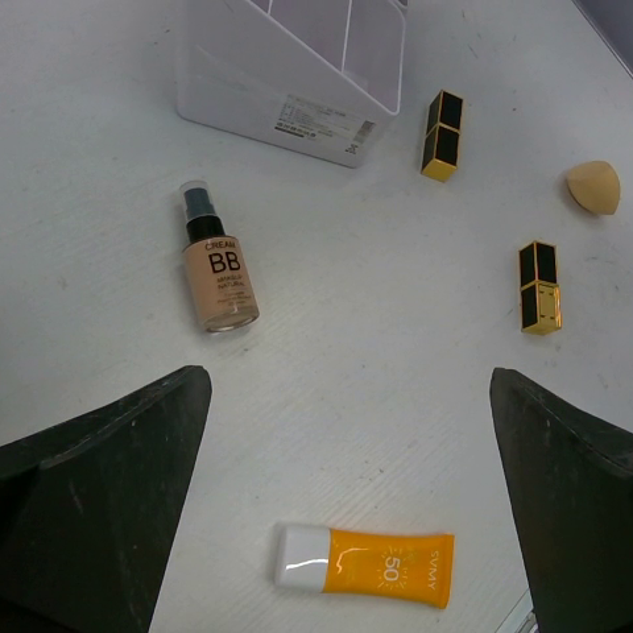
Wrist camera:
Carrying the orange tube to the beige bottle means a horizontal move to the left in the frame.
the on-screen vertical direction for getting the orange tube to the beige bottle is up
